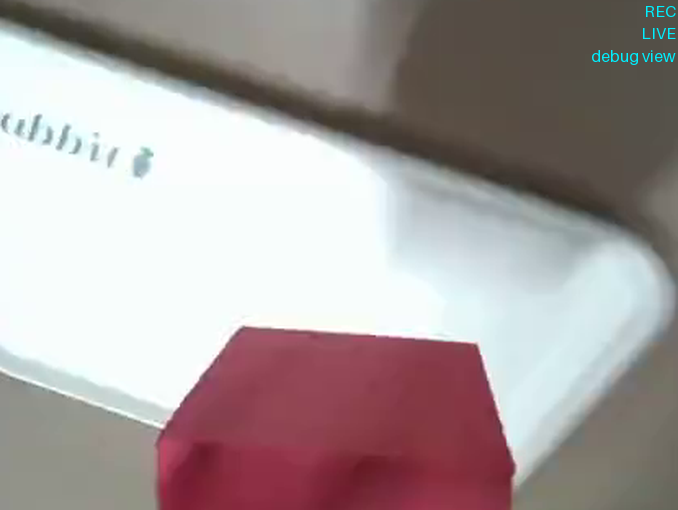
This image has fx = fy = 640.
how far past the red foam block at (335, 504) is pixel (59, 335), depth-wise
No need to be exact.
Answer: around 23 cm
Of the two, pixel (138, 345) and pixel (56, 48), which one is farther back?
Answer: pixel (138, 345)
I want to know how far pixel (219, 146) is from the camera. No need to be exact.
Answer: around 23 cm
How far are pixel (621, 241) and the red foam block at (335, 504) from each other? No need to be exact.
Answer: around 14 cm
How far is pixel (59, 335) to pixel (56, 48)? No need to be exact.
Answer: around 17 cm
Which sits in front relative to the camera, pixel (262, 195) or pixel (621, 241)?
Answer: pixel (621, 241)
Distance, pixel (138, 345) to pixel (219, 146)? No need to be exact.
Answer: around 14 cm
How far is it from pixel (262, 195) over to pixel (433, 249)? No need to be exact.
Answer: around 7 cm
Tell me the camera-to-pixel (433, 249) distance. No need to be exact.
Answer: around 23 cm
